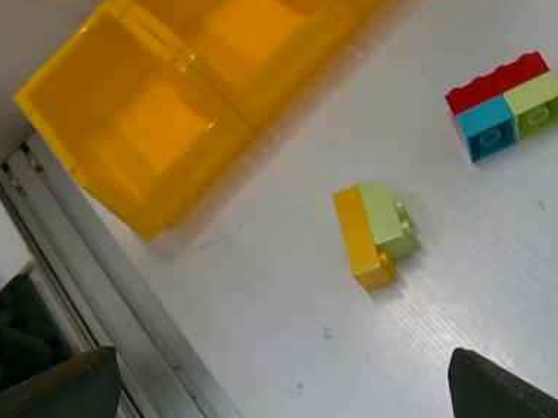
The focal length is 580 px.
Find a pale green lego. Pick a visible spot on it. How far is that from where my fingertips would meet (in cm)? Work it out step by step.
Where the fingertips would meet: at (281, 363), depth ≈ 14.9 cm
Pale green lego: at (390, 225), depth ≈ 36.7 cm
Ahead = object depth - fingertip depth = 36.7 - 14.9 = 21.8 cm
Right of the fingertips ≈ 6.1 cm
Down from the fingertips ≈ -5.9 cm
Straight-line distance = sqrt(ahead^2 + right^2 + down^2) = sqrt(21.8^2 + 6.1^2 + (-5.9)^2) = 23.4 cm
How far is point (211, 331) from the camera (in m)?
0.433
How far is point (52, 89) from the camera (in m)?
0.498
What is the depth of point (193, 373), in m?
0.433
